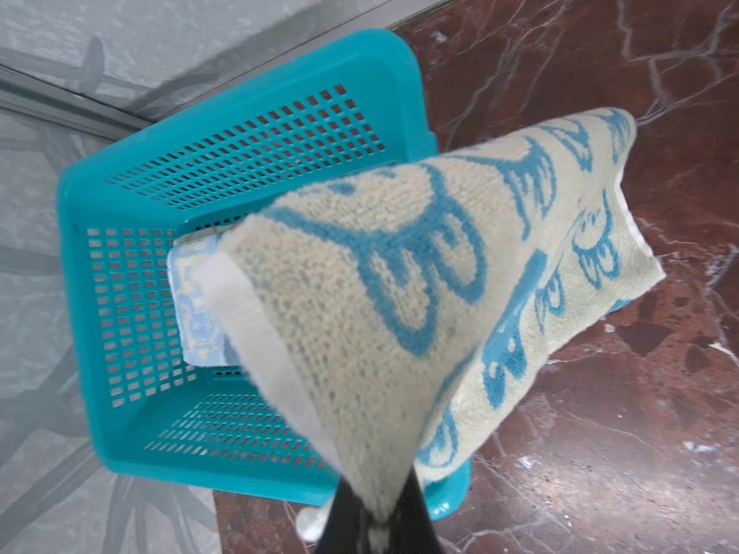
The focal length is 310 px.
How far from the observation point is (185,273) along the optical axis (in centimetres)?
32.1

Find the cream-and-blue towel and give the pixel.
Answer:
(372, 297)

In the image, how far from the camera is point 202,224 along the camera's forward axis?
14.56 inches

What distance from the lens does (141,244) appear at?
0.347 meters

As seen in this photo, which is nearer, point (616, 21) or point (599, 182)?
point (599, 182)

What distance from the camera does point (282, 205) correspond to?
68mm

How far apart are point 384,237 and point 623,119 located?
0.195m

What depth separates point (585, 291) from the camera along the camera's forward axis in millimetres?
171

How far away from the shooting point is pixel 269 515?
368 millimetres

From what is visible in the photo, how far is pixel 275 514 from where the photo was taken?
364 mm

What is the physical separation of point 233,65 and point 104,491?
0.466 meters

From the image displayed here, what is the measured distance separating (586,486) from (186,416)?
1.224 feet

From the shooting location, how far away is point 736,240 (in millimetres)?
194

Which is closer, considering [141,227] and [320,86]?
[320,86]

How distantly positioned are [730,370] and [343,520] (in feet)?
0.930

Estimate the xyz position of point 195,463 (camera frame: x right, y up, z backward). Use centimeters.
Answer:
(-14.1, -14.2, -26.0)

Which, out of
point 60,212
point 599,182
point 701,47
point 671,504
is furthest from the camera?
point 60,212

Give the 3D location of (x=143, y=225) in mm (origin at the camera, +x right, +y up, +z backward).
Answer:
(-245, 53, -349)
